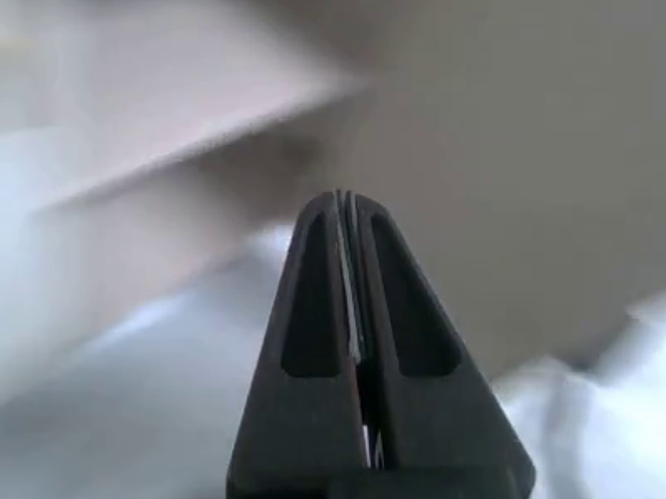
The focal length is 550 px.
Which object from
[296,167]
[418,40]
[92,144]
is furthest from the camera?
[296,167]

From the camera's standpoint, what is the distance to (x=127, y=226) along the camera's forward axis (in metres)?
0.710

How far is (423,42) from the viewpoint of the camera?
562 mm

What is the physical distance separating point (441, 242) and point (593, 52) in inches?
11.52

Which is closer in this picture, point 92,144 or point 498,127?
point 92,144

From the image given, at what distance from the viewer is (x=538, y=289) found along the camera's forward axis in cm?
66.3

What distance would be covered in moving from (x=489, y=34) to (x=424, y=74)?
0.084 meters

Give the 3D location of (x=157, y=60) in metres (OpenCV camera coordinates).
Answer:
(-0.166, -0.178, 0.498)

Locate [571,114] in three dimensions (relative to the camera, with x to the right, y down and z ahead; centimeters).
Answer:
(22.4, -12.8, 52.0)

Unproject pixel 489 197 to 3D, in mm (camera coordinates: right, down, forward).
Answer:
(177, -59, 625)

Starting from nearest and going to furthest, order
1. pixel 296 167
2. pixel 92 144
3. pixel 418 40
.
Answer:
1. pixel 92 144
2. pixel 418 40
3. pixel 296 167

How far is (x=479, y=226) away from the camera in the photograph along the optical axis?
655 mm

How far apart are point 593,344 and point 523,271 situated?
0.410 feet

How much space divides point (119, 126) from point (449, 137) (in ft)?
1.154

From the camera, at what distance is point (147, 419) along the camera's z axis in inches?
28.58

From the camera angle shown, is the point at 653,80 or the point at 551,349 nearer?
the point at 653,80

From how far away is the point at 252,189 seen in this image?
2.698 ft

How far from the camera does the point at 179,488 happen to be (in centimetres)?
69.8

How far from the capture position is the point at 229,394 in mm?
784

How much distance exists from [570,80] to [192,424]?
62.0 centimetres

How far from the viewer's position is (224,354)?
2.662 ft

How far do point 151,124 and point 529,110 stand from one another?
0.361m

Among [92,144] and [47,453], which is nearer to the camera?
[92,144]
